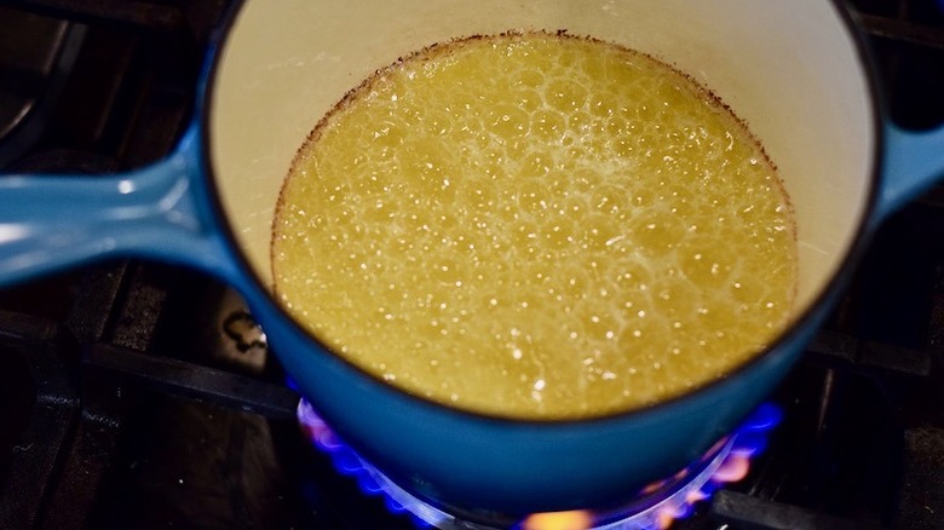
The real-world width of the melted butter is close to 155 mm.
The melted butter has a depth from the camera of 480 mm.
